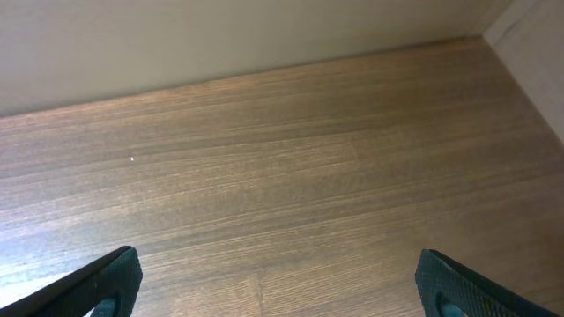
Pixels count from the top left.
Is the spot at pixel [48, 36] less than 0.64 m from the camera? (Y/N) Y.
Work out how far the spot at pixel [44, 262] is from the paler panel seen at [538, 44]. 0.732 m.
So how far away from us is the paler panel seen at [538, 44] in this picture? 0.434 m.
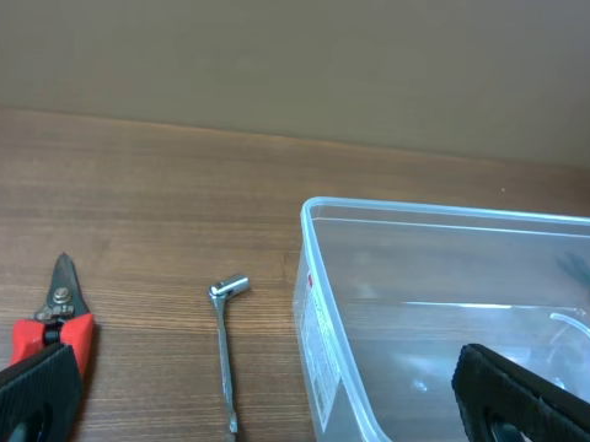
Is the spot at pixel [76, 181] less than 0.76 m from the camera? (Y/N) Y.
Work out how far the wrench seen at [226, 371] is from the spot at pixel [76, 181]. 0.288 m.
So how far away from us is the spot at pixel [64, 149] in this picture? 0.472 m.
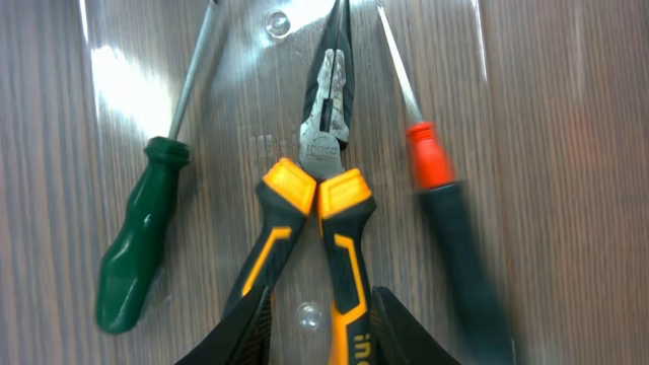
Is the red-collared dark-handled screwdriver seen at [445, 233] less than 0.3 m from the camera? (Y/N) Y.
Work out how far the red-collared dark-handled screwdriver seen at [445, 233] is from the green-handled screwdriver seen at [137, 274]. 0.118 m.
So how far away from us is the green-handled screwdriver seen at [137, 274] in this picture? 0.122 m.
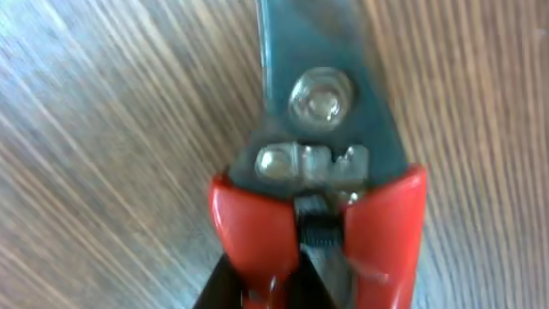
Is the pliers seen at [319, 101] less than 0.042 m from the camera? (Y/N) N.
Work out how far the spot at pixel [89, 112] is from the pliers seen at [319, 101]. 0.054 m.
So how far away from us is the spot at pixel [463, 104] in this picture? 0.085 m.
